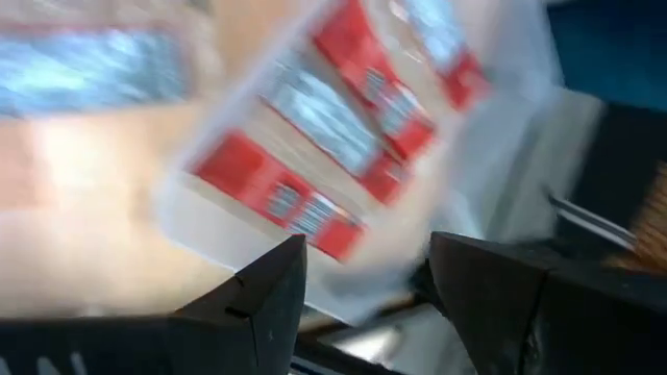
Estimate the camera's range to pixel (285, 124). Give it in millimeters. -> 247 mm
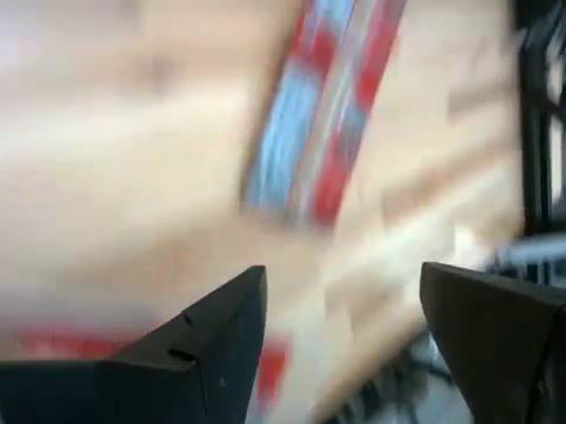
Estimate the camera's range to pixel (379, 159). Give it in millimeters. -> 419 mm
